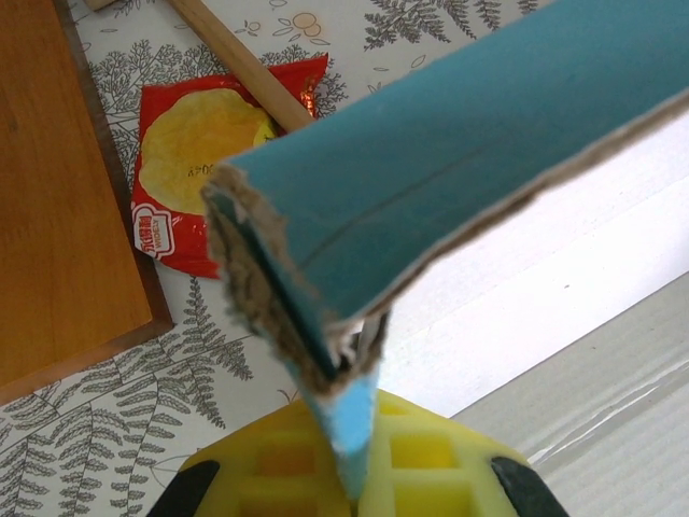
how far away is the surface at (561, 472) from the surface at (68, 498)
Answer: About 6.8 inches.
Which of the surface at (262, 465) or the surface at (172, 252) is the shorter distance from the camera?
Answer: The surface at (262, 465).
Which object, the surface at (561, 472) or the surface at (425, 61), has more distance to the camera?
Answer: The surface at (425, 61).
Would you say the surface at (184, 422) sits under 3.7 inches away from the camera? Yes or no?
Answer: No.
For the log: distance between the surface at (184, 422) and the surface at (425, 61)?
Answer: About 7.3 inches.
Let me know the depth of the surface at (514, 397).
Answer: About 6.0 inches.
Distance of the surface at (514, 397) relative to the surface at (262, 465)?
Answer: About 4.5 inches.
